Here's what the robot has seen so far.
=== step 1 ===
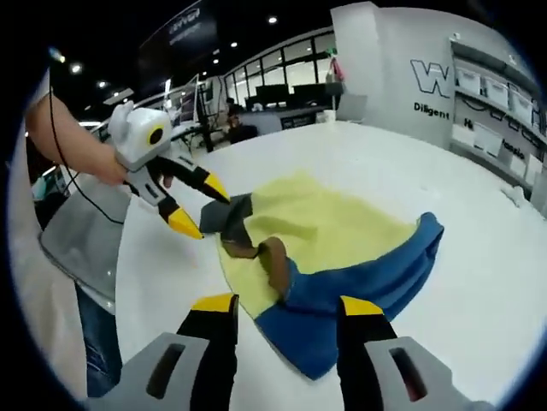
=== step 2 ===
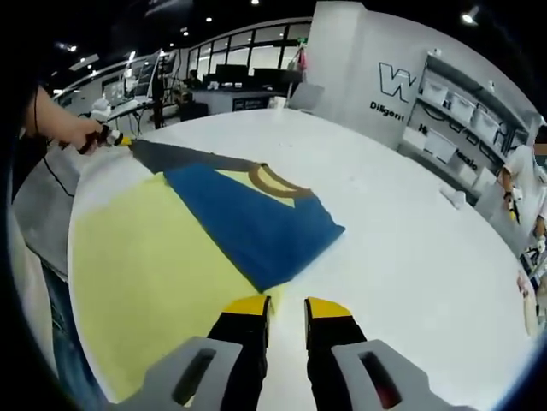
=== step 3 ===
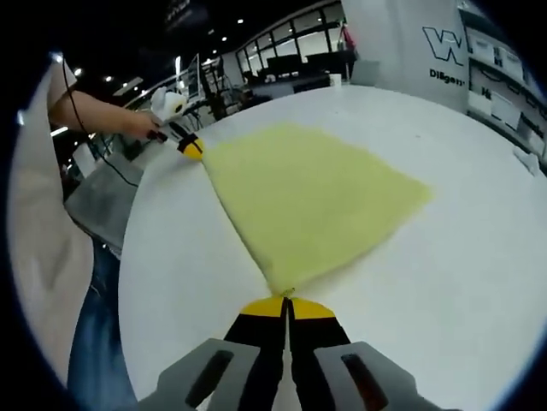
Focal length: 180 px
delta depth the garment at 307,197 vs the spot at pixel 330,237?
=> Looks like 4.5 cm.
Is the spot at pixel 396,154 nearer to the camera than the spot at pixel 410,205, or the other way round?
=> The spot at pixel 410,205.
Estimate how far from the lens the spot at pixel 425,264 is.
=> Roughly 11.9 cm.
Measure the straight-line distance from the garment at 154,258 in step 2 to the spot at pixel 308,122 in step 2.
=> 85.0 cm or so.
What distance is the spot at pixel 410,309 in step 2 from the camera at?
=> 18.1 cm.
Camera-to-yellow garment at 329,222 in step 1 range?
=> Depth: 23.6 cm.
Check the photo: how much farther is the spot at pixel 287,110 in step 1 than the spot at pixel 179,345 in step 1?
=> The spot at pixel 287,110 in step 1 is 200.5 cm farther back.
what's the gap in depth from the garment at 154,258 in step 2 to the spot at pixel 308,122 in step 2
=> Just about 61.9 cm.
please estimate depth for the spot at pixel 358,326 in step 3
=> It's about 10.4 cm away.
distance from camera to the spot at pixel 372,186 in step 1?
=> I'd say 33.6 cm.
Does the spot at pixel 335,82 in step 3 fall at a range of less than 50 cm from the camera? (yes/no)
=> No.
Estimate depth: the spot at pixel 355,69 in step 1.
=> 175.2 cm.
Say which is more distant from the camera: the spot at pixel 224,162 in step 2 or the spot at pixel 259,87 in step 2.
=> The spot at pixel 259,87 in step 2 is further away.
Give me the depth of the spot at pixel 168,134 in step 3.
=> It's roughly 32.1 cm from the lens.
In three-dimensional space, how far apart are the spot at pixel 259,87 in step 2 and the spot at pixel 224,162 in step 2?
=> Somewhere around 265.9 cm.
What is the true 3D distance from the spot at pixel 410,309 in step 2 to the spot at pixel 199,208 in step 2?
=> About 34.7 cm, straight-line.
